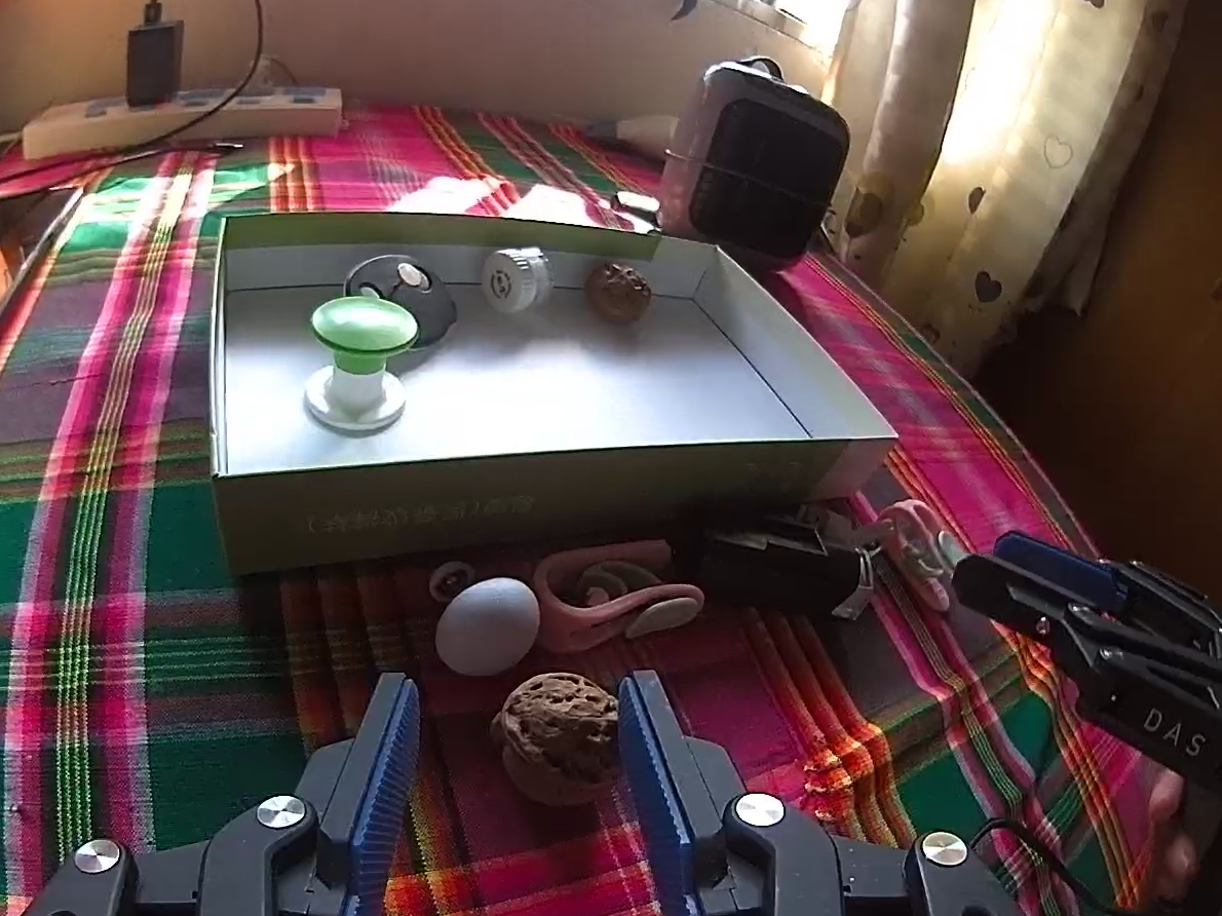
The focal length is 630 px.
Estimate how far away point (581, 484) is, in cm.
16.7
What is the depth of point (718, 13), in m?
0.487
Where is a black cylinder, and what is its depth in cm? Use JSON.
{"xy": [786, 566], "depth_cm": 17.8}
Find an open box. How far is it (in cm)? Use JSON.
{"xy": [549, 509], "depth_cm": 17.1}
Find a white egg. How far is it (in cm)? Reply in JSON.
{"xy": [488, 624], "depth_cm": 14.0}
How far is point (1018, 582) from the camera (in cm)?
15.2
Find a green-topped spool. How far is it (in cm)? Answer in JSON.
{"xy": [354, 355], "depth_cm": 17.4}
